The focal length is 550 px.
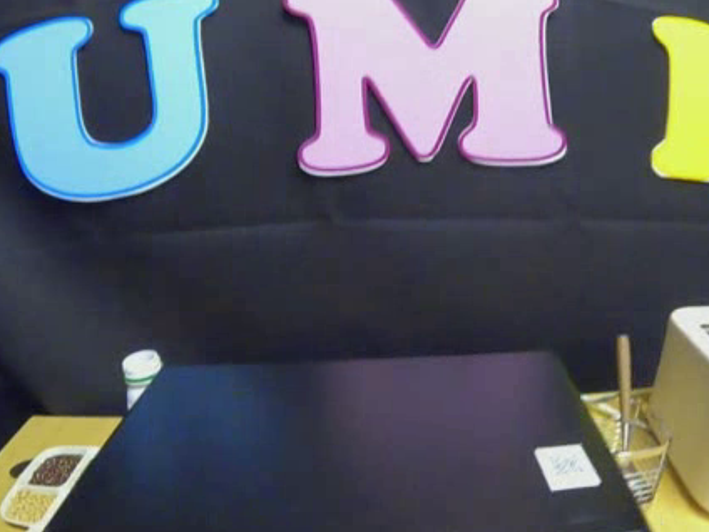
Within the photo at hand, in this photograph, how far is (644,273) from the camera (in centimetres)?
74.9

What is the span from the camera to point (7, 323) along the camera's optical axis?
71.6 centimetres

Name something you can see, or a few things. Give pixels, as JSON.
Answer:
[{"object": "black toaster oven", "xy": [341, 459]}, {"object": "wire basket", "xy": [634, 450]}, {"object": "capped bottle", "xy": [142, 372]}, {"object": "small divided dish", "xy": [51, 484]}]

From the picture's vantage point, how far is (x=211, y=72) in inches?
25.19

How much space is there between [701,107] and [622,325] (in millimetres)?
412

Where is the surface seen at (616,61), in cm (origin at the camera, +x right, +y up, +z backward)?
(34.9, 34.0, -64.9)

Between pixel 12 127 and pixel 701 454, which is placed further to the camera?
pixel 12 127

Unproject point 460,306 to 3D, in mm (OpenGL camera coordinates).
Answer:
(148, -63, -753)

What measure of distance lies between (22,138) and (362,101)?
1.523 feet

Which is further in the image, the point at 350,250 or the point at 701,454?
the point at 350,250

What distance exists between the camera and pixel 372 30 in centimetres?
62.8

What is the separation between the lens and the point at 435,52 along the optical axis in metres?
0.64

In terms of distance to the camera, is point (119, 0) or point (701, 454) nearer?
point (701, 454)

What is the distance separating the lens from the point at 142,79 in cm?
63.6

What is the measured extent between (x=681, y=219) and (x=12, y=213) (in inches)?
38.45

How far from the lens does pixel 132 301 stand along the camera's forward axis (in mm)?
725

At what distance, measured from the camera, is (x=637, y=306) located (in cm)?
76.5

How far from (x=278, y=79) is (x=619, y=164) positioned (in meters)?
0.47
